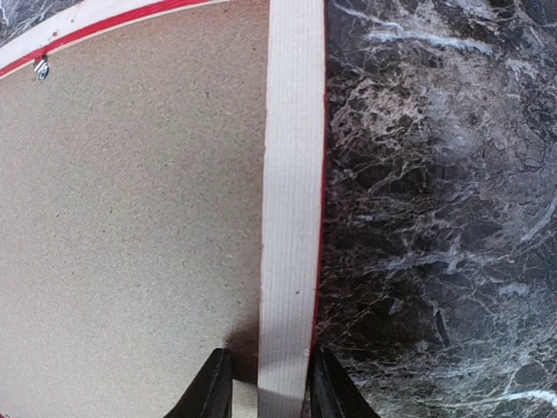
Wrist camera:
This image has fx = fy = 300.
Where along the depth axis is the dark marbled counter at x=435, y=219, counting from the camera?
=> 0.088 m.
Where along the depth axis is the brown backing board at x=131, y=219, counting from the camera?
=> 0.107 m.
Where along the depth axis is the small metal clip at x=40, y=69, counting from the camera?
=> 0.115 m.
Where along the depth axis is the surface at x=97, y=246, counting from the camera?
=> 0.112 m.
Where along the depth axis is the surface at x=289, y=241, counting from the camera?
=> 0.094 m.
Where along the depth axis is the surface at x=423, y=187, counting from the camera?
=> 0.088 m.
